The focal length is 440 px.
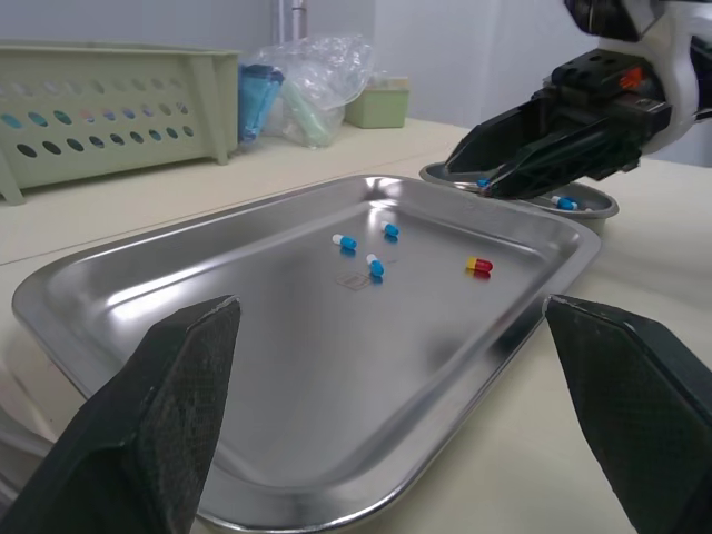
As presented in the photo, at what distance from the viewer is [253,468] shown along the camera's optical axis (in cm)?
14.7

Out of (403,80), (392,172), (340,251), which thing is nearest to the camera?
(340,251)

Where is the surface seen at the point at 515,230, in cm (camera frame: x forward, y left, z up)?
(32.7, -11.7, 2.7)

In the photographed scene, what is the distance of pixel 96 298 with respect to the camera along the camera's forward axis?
222 millimetres

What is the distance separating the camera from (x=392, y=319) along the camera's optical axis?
23.2cm

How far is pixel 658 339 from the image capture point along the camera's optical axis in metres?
0.07

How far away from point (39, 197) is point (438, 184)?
340 mm

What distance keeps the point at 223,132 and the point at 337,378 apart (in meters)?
0.36

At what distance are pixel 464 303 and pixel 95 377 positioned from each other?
0.18 m

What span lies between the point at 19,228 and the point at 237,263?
17.2 centimetres

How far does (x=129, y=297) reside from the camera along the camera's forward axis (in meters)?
0.23

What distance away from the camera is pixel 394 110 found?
70.9 cm

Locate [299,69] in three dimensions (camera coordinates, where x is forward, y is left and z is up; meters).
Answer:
(0.588, 0.078, 0.265)

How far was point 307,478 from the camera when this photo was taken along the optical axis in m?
0.14

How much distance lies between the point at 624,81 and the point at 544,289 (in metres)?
0.11

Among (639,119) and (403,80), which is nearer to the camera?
(639,119)

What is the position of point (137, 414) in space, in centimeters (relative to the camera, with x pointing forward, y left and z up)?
(5.8, 2.9, -1.9)

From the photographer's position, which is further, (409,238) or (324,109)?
(324,109)

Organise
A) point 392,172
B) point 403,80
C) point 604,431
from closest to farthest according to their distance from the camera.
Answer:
1. point 604,431
2. point 392,172
3. point 403,80

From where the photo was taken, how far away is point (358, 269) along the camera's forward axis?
28.1 centimetres

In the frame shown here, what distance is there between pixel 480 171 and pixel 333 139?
372 millimetres

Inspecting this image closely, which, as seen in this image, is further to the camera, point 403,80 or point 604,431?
point 403,80

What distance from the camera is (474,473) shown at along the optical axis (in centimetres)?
15.1
